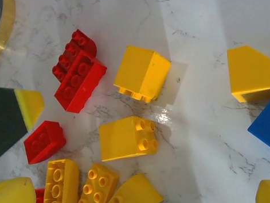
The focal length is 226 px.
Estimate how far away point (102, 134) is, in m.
0.201
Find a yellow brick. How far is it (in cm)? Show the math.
Location: (127, 137)
Edge pixels: (100, 141), (155, 133)
Apparent span = sqrt((155 - 100)**2 + (141 - 133)**2) = 56 px
True span ~ 5.0 cm
Distance from the camera = focal length * true span / apparent span = 226 * 5.0 / 56 = 20.2 cm
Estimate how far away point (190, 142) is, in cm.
18.9
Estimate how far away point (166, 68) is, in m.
0.207
